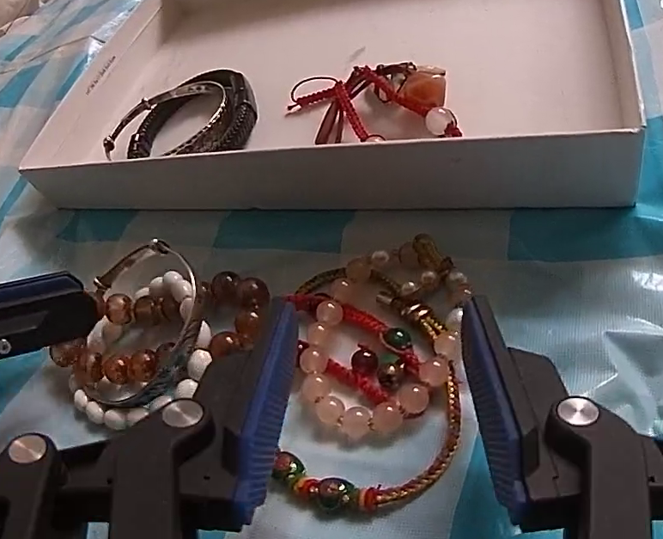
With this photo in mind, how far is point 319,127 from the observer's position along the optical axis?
8.52 inches

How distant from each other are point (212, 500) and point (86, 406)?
0.395 feet

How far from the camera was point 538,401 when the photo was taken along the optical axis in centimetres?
8.5

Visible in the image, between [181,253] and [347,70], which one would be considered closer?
[181,253]

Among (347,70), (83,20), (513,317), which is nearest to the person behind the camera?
(513,317)

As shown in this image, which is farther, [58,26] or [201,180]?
[58,26]

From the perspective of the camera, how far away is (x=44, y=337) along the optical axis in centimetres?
16.1

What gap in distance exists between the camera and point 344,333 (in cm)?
16.3

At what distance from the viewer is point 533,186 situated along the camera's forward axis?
15.2 cm

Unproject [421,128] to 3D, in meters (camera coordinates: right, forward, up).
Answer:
(0.035, 0.197, 0.054)

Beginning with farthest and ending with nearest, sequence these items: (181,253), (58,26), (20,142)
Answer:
(58,26), (20,142), (181,253)

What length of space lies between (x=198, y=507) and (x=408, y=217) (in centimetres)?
12.8

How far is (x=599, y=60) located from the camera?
0.596 ft

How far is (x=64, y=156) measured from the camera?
277 millimetres

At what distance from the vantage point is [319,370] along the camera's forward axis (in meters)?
0.152

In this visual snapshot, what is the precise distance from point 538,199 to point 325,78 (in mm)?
114

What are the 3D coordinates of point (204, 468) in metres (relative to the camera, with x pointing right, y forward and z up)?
(-0.020, 0.077, -0.032)

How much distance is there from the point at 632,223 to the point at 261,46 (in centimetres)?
22.2

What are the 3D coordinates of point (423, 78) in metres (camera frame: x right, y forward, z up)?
(0.035, 0.192, 0.073)

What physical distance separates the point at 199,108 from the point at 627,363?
235 millimetres

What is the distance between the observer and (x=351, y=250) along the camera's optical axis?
18.1cm

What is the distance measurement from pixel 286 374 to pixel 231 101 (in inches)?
6.53
